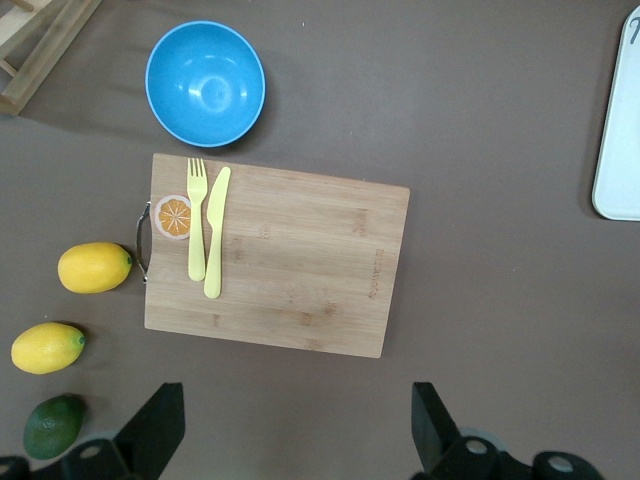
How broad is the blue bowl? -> ~133 mm
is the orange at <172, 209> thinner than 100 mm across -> yes
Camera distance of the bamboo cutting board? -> ~506 mm
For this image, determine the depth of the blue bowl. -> ~470 mm
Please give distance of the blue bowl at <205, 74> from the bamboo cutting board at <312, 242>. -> ~245 mm
